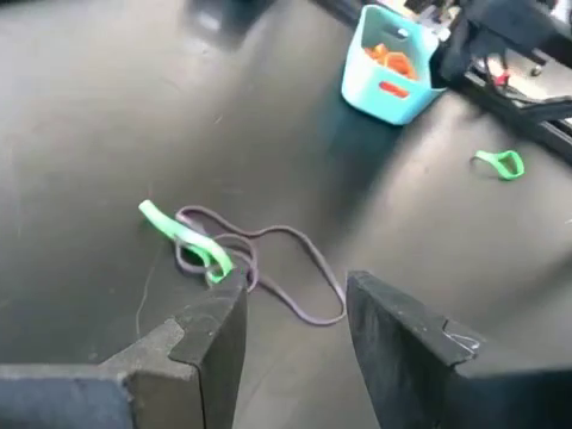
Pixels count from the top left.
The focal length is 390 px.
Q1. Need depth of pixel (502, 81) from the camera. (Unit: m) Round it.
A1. It's 0.56 m away.

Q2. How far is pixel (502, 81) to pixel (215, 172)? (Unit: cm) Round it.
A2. Roughly 47 cm in a straight line.

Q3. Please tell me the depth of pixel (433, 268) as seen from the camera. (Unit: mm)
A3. Pixel (433, 268) sits about 327 mm away.

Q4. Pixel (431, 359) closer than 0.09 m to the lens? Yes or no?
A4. Yes.

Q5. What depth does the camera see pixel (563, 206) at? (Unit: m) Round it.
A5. That's 0.46 m.

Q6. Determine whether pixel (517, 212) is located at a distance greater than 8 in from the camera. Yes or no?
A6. Yes.

